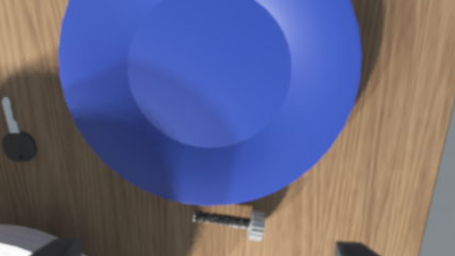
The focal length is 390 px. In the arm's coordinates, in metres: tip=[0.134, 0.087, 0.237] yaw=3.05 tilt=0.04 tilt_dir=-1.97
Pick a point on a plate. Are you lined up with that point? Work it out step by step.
Plate: at (210, 56)
Going straight down, the gripper lands at: (216, 71)
Gap right in the picture ≈ -0.005 m
Gap up in the picture ≈ 0.011 m
Picture right, in the arm's axes = (cos(yaw), sin(yaw)) = (cos(3.05), sin(3.05)) = (-0.996, 0.091)
Picture up, in the arm's axes = (-sin(yaw), cos(yaw)) = (-0.091, -0.996)
Move = gap right × picture right + gap up × picture up = -0.005 × (-0.996, 0.091) + 0.011 × (-0.091, -0.996) = (0.004, -0.011) m
New position = tip + move = (0.134, 0.087) + (0.004, -0.011) = (0.138, 0.076) m
Length of the move = √(0.004² + (-0.011)²) = 0.012 m
Lined up (within 0.02 m)? 0.012 < 0.02, so yes
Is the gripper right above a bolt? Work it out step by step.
Bolt: at (236, 220)
Going straight down, the gripper lands at: (216, 71)
Gap right in the picture ≈ 0.014 m
Gap up in the picture ≈ -0.116 m
Picture right, in the arm's axes = (cos(yaw), sin(yaw)) = (cos(3.05), sin(3.05)) = (-0.996, 0.091)
Picture up, in the arm's axes = (-sin(yaw), cos(yaw)) = (-0.091, -0.996)
Move = gap right × picture right + gap up × picture up = 0.014 × (-0.996, 0.091) + (-0.116) × (-0.091, -0.996) = (-0.003, 0.117) m
New position = tip + move = (0.134, 0.087) + (-0.003, 0.117) = (0.131, 0.204) m
Length of the move = √((-0.003)² + 0.117²) = 0.117 m
Lined up (within 0.02 m)? 0.117 ≥ 0.02, so no
